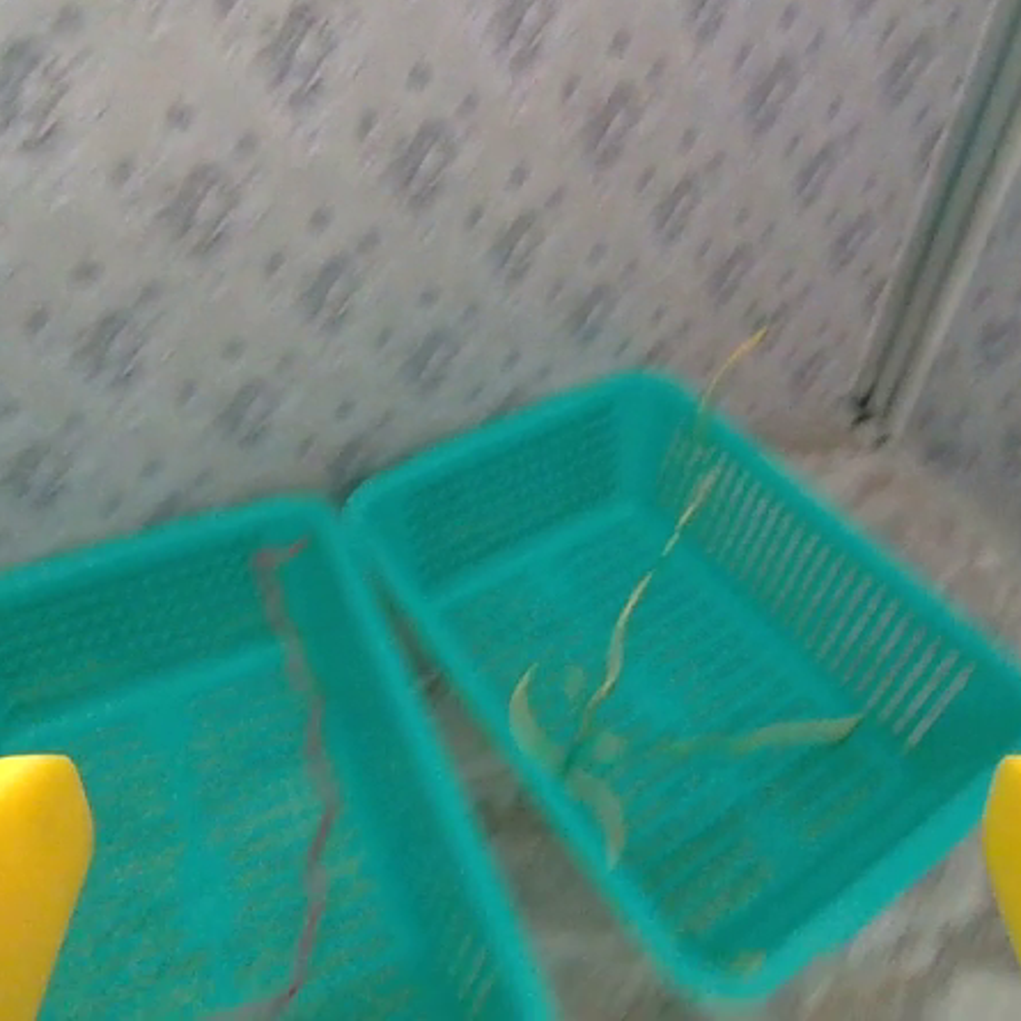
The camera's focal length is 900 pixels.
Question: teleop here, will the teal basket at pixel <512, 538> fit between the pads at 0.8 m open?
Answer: Yes

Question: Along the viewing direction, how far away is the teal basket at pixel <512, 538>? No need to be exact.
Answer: Depth: 65 cm.

